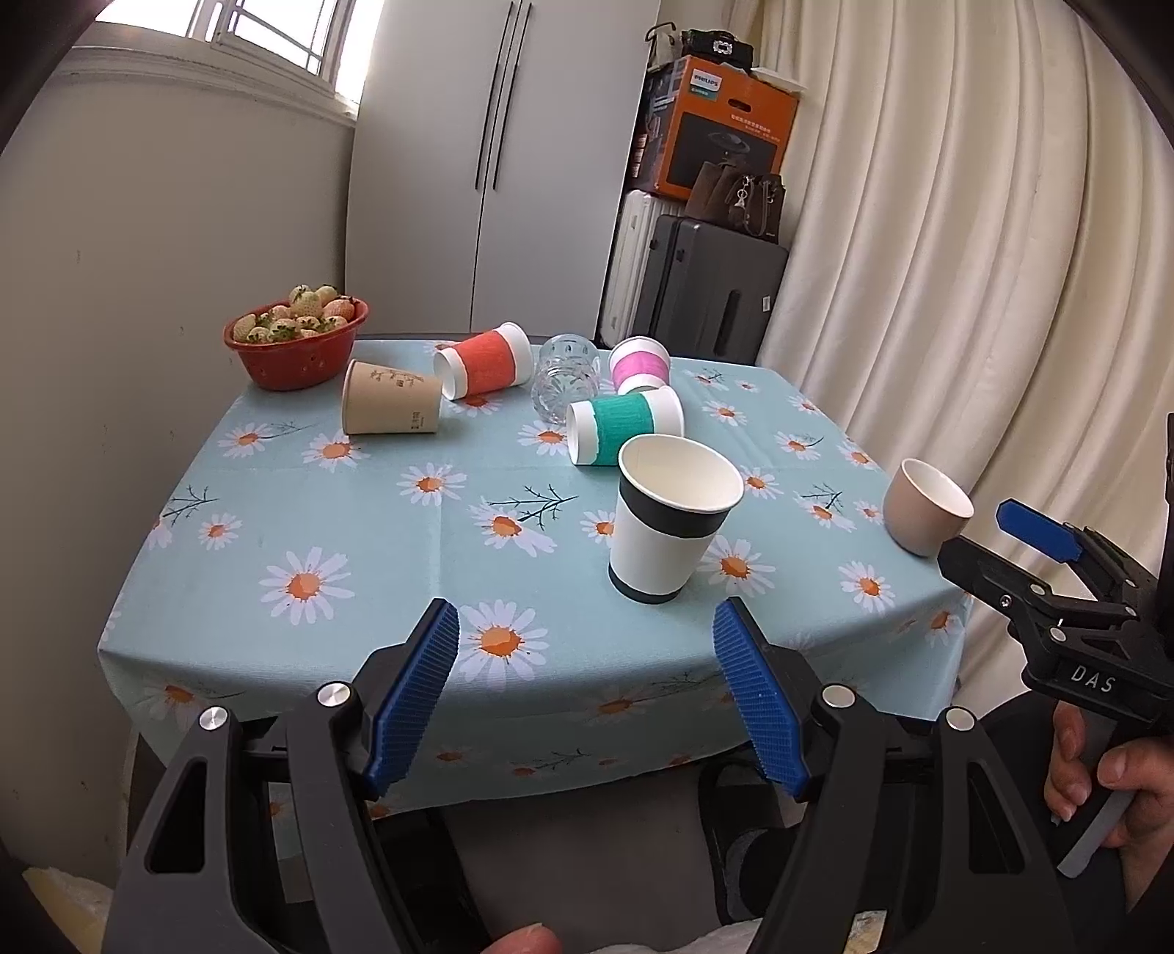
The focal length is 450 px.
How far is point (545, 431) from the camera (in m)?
0.443
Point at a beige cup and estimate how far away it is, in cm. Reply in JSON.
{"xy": [927, 508], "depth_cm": 34.5}
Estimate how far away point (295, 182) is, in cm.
81.1
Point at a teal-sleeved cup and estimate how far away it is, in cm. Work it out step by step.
Position in the image: (601, 425)
Edges: (568, 438), (683, 418)
Size in pixels = sqrt((683 - 568)^2 + (438 - 418)^2) = 117 px
Real size: about 9.9 cm
Depth = focal length * real size / size in pixels = 450 * 9.9 / 117 = 38.1 cm
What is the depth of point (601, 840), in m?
0.474
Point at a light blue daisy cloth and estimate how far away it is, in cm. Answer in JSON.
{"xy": [299, 548], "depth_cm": 26.8}
